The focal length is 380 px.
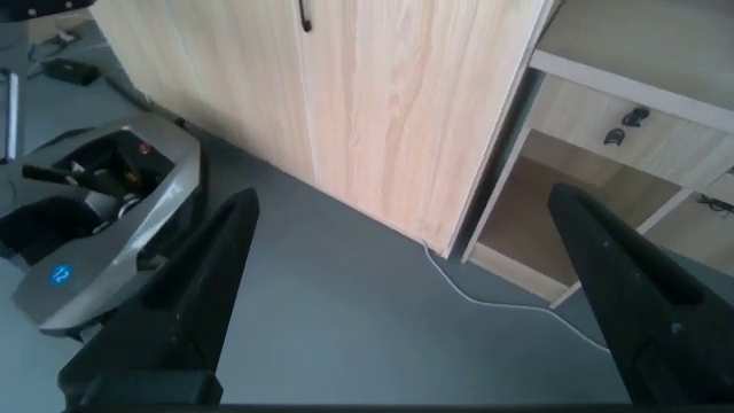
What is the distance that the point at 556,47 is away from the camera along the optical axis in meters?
0.547

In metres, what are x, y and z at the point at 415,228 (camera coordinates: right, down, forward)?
(0.133, 0.039, 1.050)

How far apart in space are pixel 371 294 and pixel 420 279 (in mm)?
154

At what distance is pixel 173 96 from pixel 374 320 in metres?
0.891

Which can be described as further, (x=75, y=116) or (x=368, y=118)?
(x=75, y=116)

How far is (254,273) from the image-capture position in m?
1.136

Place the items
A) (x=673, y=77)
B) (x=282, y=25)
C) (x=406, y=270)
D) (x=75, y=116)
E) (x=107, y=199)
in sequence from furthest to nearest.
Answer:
1. (x=75, y=116)
2. (x=406, y=270)
3. (x=107, y=199)
4. (x=282, y=25)
5. (x=673, y=77)

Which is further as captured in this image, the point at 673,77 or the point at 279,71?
the point at 279,71

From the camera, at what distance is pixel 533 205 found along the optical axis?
112.0cm

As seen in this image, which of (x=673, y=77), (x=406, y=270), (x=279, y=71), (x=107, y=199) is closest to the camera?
(x=673, y=77)

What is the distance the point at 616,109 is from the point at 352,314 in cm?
78.4

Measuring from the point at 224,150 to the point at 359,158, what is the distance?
2.281ft

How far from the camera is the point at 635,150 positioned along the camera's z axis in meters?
0.609

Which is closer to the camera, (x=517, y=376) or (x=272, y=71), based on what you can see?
(x=272, y=71)

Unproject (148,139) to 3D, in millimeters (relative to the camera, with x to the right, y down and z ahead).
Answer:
(-611, -211, 1065)

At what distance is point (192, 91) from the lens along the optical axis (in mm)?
1080

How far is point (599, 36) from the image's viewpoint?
22.18 inches

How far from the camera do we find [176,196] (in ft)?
3.261

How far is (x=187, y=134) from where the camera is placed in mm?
1085

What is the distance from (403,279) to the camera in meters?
1.137

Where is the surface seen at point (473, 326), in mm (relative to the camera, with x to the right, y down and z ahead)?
(294, 309, 1062)

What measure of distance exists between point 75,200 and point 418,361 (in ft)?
3.061

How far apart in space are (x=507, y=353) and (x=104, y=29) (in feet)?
4.626
